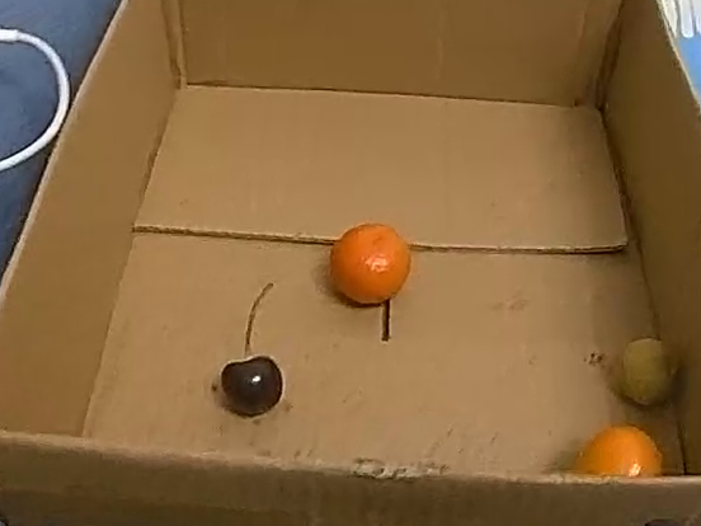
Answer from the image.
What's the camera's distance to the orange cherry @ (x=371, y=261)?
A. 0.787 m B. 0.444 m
B
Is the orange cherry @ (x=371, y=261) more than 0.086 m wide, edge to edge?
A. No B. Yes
A
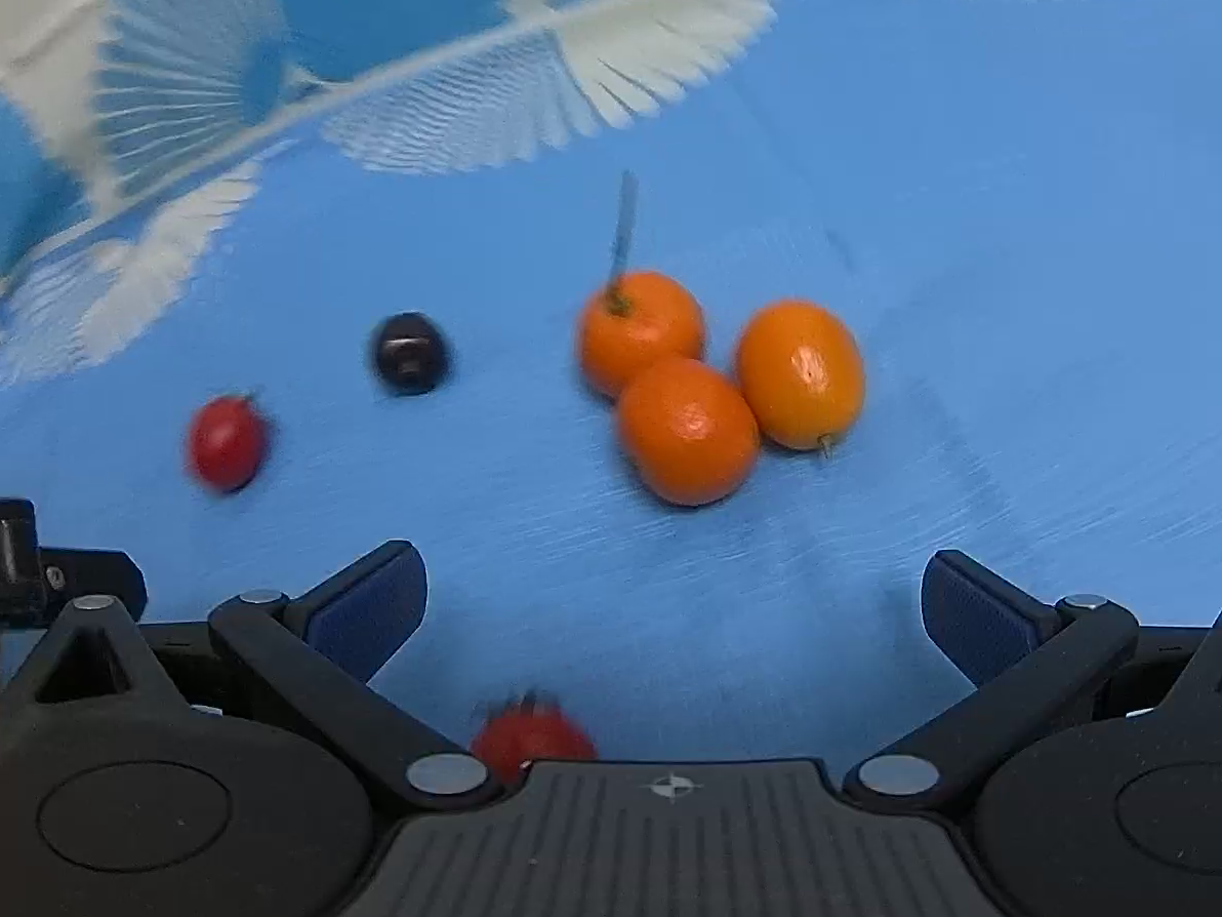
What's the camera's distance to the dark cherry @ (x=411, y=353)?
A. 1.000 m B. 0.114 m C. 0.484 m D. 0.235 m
D
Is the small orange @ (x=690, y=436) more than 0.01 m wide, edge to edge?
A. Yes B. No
A
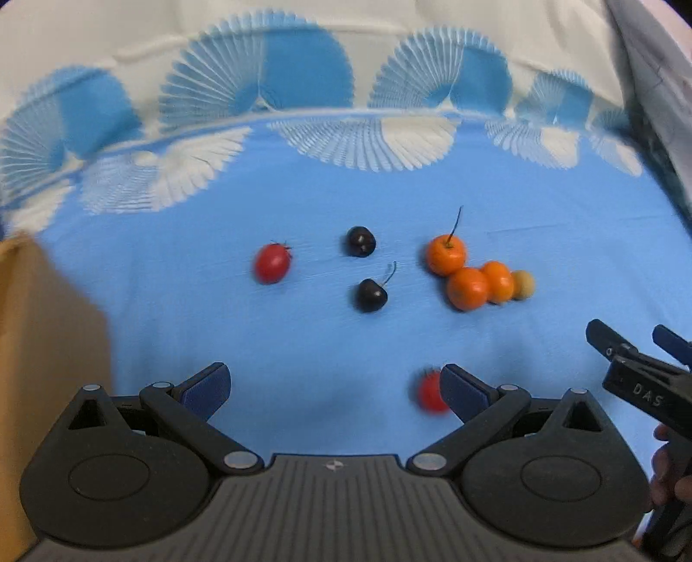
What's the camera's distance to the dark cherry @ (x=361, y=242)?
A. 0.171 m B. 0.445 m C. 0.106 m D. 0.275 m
D
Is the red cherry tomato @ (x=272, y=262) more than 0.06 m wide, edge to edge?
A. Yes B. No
B
